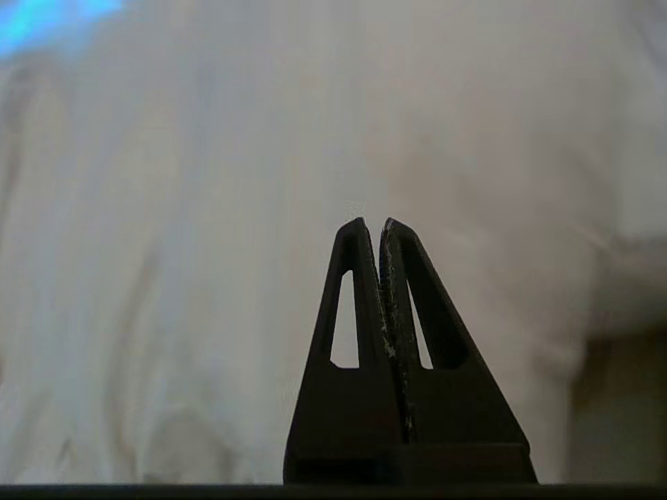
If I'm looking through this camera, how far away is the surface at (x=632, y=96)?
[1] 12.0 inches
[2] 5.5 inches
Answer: 1
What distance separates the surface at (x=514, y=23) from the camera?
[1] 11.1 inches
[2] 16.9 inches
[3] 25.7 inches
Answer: 1
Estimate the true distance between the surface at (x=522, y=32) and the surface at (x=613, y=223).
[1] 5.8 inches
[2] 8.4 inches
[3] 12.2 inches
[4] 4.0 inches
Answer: 1
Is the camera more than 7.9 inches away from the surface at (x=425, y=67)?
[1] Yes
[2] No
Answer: 1
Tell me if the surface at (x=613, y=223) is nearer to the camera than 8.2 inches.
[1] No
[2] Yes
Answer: 1
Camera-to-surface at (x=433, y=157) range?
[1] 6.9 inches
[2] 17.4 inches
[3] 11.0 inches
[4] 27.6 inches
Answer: 3
